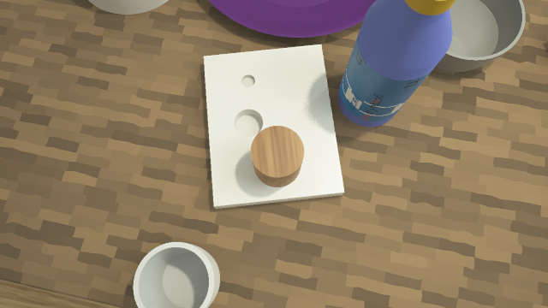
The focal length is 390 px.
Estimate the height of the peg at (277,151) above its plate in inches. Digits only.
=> 1.7
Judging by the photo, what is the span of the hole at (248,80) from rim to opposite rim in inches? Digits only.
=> 0.5
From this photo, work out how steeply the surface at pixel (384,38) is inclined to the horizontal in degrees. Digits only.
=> 64
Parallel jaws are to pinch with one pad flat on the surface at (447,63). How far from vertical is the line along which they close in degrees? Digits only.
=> 80
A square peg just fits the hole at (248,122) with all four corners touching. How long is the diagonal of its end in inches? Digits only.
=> 1.0
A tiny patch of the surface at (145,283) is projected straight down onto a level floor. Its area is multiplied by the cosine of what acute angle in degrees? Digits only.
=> 89
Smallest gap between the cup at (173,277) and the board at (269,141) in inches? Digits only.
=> 1.4
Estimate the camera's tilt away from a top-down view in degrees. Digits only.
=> 15
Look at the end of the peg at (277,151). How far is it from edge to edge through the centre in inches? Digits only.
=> 1.6
